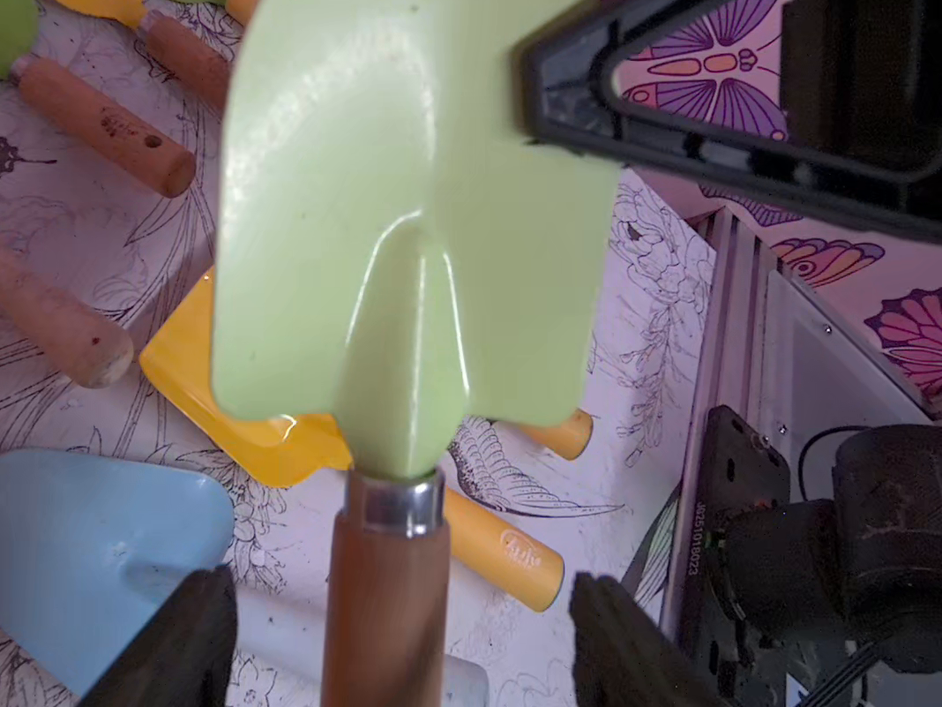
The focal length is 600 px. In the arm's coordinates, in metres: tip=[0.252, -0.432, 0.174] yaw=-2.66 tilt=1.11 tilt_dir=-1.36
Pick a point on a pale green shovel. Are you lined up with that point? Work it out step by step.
Pale green shovel: at (407, 233)
Going straight down, the gripper lands at: (388, 609)
Error right in the picture: about -0.014 m, after correcting for the viewing angle (in raw pixels, the point is right of the landing spot)
Error up in the picture: about 0.047 m
Picture right, in the arm's axes = (cos(yaw), sin(yaw)) = (cos(-2.66), sin(-2.66)) = (-0.886, -0.463)
Picture up, in the arm's axes = (-sin(yaw), cos(yaw)) = (0.463, -0.886)
Move = error right * picture right + error up * picture up = -0.014 * (-0.886, -0.463) + 0.047 * (0.463, -0.886) = (0.034, -0.035) m
Target = tip + move = (0.252, -0.432) + (0.034, -0.035) = (0.286, -0.467) m
Distance to move = sqrt(0.034^2 + (-0.035)^2) = 0.049 m
Lined up (within 0.02 m)? 0.049 >= 0.02, so no
